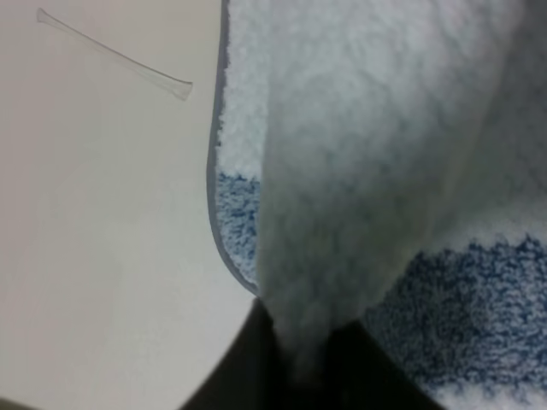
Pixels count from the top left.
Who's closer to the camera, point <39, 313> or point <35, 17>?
point <35, 17>
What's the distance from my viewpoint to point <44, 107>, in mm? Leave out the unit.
245
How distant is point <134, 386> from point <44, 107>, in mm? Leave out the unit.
145
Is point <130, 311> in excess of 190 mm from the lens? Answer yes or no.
yes
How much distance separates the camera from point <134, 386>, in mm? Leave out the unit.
269
